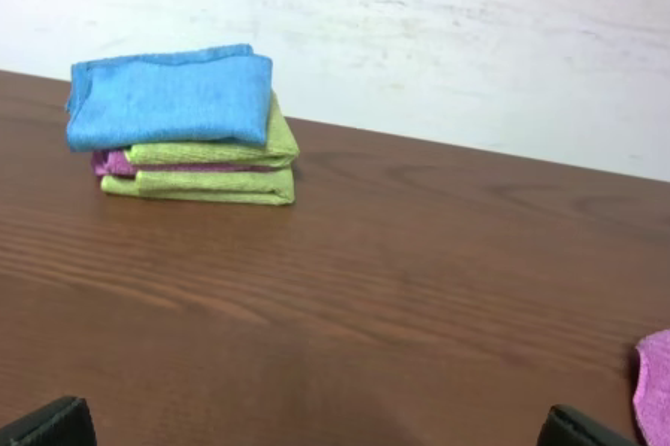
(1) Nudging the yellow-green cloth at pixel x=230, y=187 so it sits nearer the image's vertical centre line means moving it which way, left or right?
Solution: right
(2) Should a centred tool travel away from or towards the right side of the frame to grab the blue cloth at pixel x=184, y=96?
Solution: away from
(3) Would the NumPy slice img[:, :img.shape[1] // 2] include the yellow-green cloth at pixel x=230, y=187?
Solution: yes
